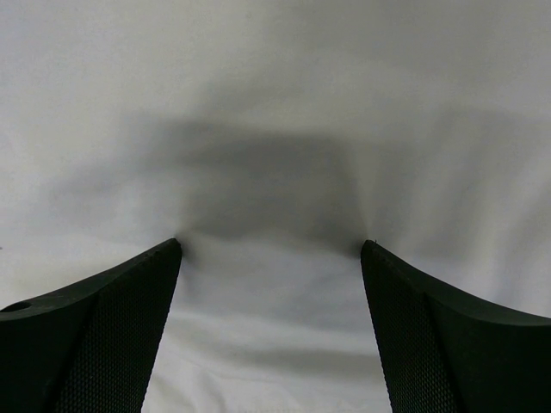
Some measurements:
Camera distance of the surface at (343, 138) in millimetres? Roughly is fine. Answer in JSON.
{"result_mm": 125}
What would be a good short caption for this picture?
Dark gripper fingers over pale, wrinkled fabric
How much farther away does the surface at (474, 284) sit than the surface at (453, 337) in millimetres? Roughly is fine. Answer in JSON.
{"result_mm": 89}
The surface at (181, 91) or the surface at (476, 348), which one's closer? Answer in JSON.
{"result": "surface at (476, 348)"}
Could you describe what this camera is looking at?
The view is filled with a pale grey-white surface that looks like soft fabric, with gentle folds and shadows across it. Two dark, textured gripper fingers reach in from the lower left and lower right corners. No other distinct object is visible.
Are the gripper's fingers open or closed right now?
Open
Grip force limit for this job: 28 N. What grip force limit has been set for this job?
28 N
Please tell me whether the surface at (49, 308) or the point located at (275, 86) is farther from the camera. Answer in JSON.
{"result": "point located at (275, 86)"}
